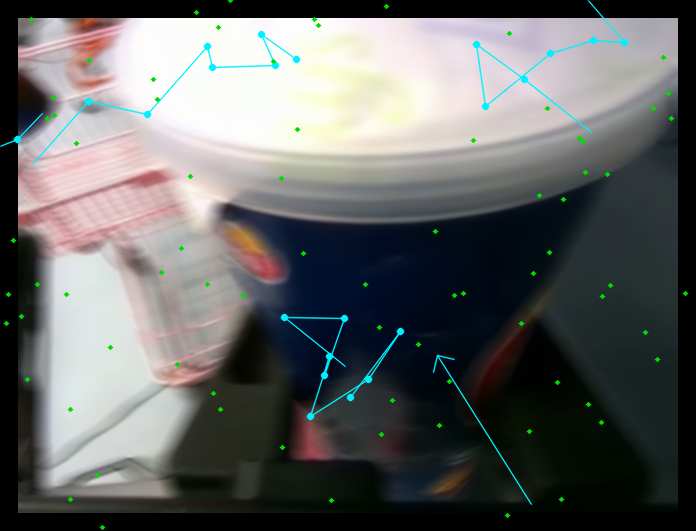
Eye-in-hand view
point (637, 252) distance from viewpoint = 282 millimetres
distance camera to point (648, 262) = 277 millimetres
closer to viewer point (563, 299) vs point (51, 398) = point (563, 299)
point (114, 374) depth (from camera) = 1201 millimetres
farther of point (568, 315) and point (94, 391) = point (94, 391)
